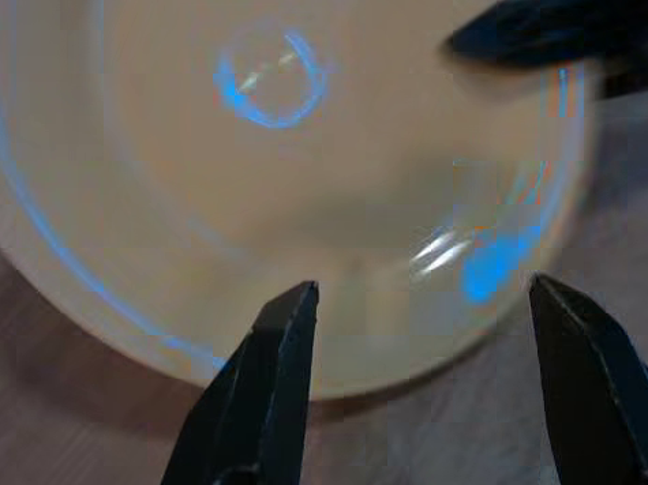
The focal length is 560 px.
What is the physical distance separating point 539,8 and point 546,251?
8.8 centimetres

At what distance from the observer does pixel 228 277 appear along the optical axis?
169mm

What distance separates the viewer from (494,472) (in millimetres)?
171

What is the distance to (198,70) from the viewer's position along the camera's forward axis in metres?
0.168

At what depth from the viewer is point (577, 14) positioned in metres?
0.189

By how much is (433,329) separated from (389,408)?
0.030m

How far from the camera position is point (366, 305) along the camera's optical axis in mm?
185

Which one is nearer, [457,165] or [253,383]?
[253,383]

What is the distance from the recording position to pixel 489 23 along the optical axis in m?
0.191

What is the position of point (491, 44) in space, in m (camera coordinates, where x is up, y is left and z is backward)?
(0.071, -0.060, -0.192)

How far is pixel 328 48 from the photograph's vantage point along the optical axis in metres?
0.179

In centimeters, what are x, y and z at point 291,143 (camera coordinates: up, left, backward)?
(3.1, 1.0, -17.6)

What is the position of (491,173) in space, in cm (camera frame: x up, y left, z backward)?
(2.5, -6.2, -20.1)

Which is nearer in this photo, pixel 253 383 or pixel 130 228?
pixel 253 383

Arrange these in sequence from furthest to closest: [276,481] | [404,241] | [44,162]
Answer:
[404,241] > [44,162] > [276,481]

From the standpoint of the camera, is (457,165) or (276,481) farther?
(457,165)

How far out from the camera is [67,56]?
0.153 m

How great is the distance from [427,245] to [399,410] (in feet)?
0.183

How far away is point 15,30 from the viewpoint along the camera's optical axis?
143 millimetres

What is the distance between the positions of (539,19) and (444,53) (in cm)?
3.6

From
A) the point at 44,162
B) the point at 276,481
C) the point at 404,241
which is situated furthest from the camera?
the point at 404,241

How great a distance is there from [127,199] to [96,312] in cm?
3.1

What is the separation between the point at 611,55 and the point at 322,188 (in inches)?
4.78
